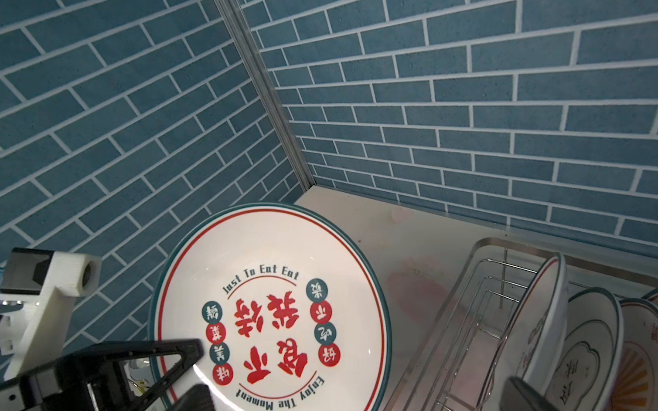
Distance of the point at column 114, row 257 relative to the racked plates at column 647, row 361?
about 790 mm
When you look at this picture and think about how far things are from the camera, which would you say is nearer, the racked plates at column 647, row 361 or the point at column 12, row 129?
the racked plates at column 647, row 361
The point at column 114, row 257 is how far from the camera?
about 614 mm
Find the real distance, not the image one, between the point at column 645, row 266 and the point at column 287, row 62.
about 735 mm
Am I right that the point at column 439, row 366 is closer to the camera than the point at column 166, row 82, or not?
yep
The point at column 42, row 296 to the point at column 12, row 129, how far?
about 448 mm
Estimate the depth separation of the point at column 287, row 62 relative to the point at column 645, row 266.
about 302 mm
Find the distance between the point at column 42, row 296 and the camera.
about 204 mm
